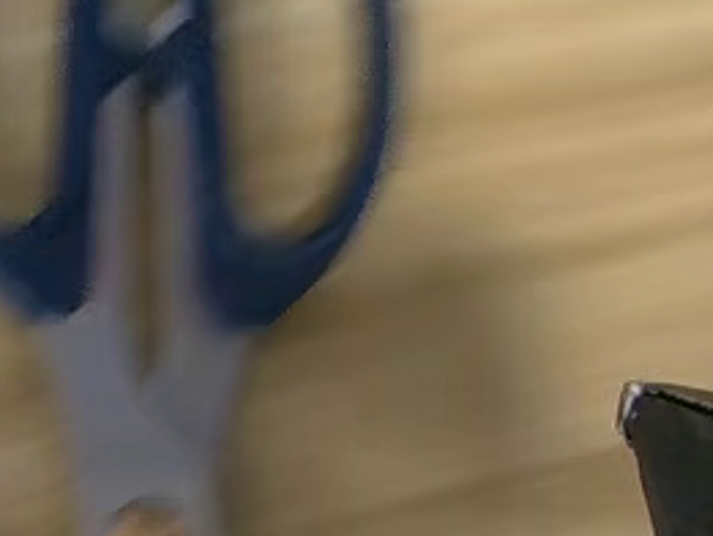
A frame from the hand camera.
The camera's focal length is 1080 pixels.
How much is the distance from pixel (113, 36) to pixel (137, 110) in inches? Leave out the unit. 0.4
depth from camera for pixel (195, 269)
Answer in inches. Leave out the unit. 5.6
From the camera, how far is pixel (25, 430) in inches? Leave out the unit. 5.6
